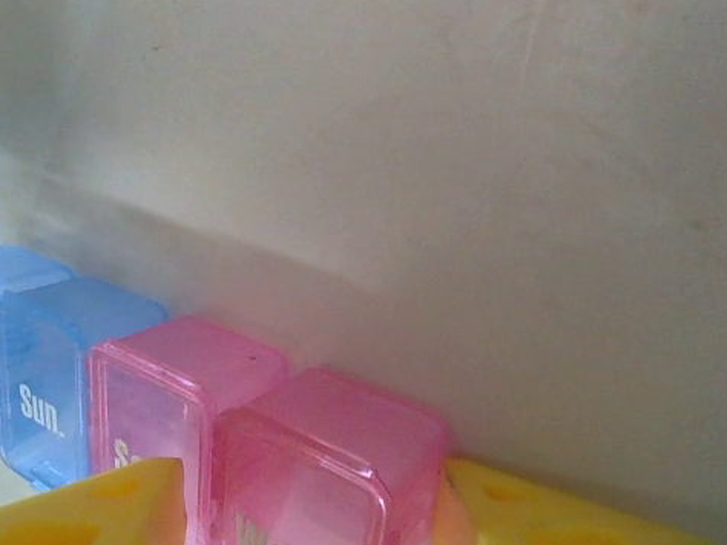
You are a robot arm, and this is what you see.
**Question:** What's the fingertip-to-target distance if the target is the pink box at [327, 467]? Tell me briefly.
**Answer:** That's about 0.02 metres.

